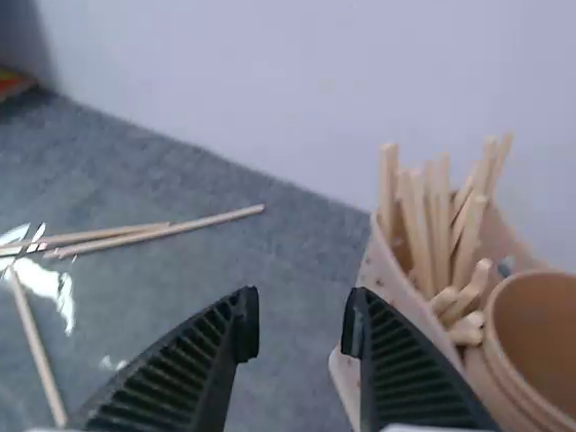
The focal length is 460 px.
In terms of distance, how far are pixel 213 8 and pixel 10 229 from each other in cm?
25.2

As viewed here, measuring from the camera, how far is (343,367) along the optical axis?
32.7cm

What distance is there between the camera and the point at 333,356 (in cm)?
34.1

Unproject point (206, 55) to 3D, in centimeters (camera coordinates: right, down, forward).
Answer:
(-7.3, -14.4, 41.6)

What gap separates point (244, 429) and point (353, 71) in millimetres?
271

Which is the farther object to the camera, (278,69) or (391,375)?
(278,69)

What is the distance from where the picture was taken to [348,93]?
381 millimetres

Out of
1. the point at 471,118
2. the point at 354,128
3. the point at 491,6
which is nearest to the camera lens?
the point at 491,6

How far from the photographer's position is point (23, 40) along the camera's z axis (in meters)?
0.51

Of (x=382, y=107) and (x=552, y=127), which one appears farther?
(x=382, y=107)

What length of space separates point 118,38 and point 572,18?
1.236 ft

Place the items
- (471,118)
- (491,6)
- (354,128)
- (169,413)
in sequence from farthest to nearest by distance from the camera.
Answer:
1. (354,128)
2. (471,118)
3. (491,6)
4. (169,413)

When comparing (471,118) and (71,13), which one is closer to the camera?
(471,118)

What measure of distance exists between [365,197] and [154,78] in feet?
0.78

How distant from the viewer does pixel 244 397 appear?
322mm

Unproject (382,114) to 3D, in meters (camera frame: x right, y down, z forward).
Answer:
(0.077, -0.083, 0.379)

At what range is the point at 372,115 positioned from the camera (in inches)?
15.14

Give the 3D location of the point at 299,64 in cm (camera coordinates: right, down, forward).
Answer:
(0.9, -12.5, 38.1)

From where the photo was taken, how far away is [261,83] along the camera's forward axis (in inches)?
16.18

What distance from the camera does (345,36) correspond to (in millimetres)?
349

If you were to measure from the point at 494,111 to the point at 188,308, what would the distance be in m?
0.27

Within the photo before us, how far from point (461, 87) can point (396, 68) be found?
0.159 feet

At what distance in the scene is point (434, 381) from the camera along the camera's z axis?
0.296ft
